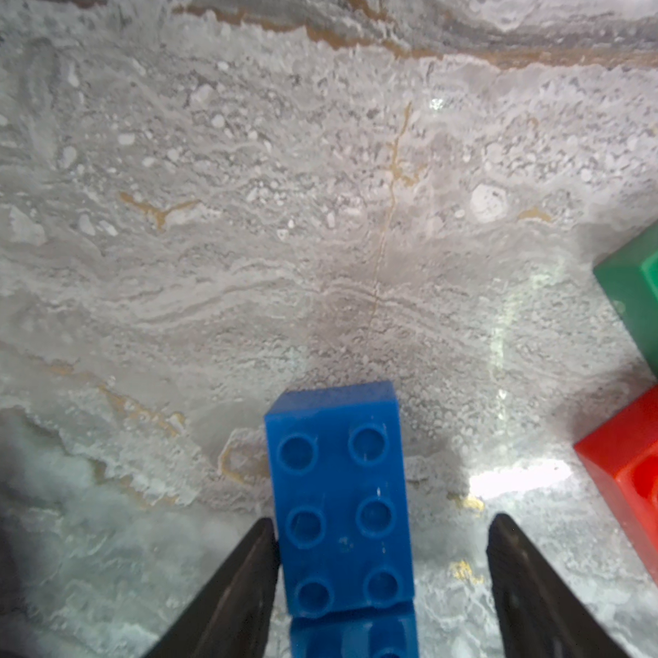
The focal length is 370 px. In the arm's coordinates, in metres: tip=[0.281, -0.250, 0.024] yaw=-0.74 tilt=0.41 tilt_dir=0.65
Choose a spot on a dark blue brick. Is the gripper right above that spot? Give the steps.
Dark blue brick: pixel (340, 500)
Spot straight below the gripper: (385, 532)
Offset right in the image ≈ -0.011 m
Offset up in the image ≈ 0.013 m
Image right, in the arm's axes = (cos(yaw), sin(yaw)) = (cos(-0.74), sin(-0.74)) = (0.738, -0.674)
Image up, in the arm's axes = (-sin(yaw), cos(yaw)) = (0.674, 0.738)
Move = offset right × image right + offset up × image up = -0.011 × (0.738, -0.674) + 0.013 × (0.674, 0.738) = (0.001, 0.017) m
New position = tip + move = (0.281, -0.250) + (0.001, 0.017) = (0.282, -0.233) m
Distance to move = √(0.001² + 0.017²) = 0.017 m
Lined up (within 0.02 m)? 0.017 < 0.02, so yes
